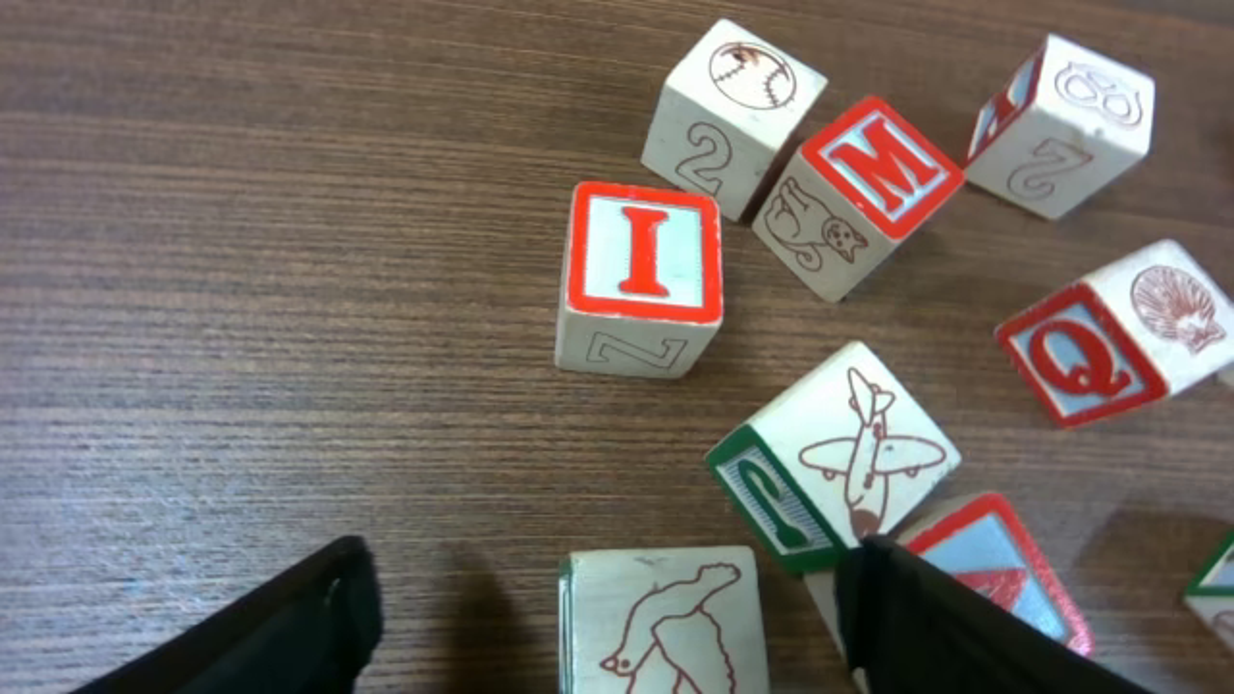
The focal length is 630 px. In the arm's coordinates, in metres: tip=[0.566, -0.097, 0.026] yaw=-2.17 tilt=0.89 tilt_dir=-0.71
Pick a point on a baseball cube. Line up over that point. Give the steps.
Baseball cube: at (1065, 124)
Spot straight below the gripper: (604, 574)
Gap right in the picture: about 0.116 m
Gap up in the picture: about 0.109 m
Picture right, in the arm's axes = (cos(yaw), sin(yaw)) = (cos(-2.17), sin(-2.17)) = (-0.564, -0.826)
Picture up, in the arm's axes = (-sin(yaw), cos(yaw)) = (0.826, -0.564)
Move = gap right * picture right + gap up * picture up = 0.116 * (-0.564, -0.826) + 0.109 * (0.826, -0.564) = (0.025, -0.157) m
Target = tip + move = (0.566, -0.097) + (0.025, -0.157) = (0.591, -0.254) m
Length of the move = sqrt(0.025^2 + (-0.157)^2) = 0.159 m
Already lined up (within 0.02 m)? 0.159 >= 0.02, so no
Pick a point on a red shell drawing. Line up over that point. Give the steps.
Red shell drawing: at (1171, 299)
Spot straight below the gripper: (604, 574)
Gap right in the picture: about 0.126 m
Gap up in the picture: about 0.059 m
Picture right, in the arm's axes = (cos(yaw), sin(yaw)) = (cos(-2.17), sin(-2.17)) = (-0.564, -0.826)
Picture up, in the arm's axes = (-sin(yaw), cos(yaw)) = (0.826, -0.564)
Move = gap right * picture right + gap up * picture up = 0.126 * (-0.564, -0.826) + 0.059 * (0.826, -0.564) = (-0.022, -0.137) m
Target = tip + move = (0.566, -0.097) + (-0.022, -0.137) = (0.544, -0.234) m
Length of the move = sqrt((-0.022)^2 + (-0.137)^2) = 0.139 m
Already lined up (within 0.02 m)? 0.139 >= 0.02, so no
